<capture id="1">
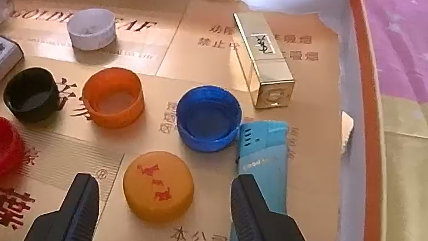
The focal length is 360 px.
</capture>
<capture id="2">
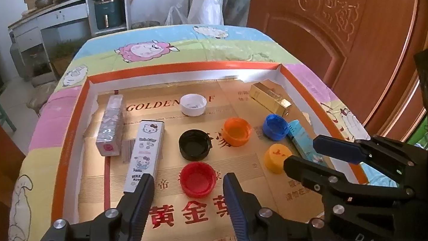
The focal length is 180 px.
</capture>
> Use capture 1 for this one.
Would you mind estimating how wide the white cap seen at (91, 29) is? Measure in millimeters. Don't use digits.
Thirty millimetres.
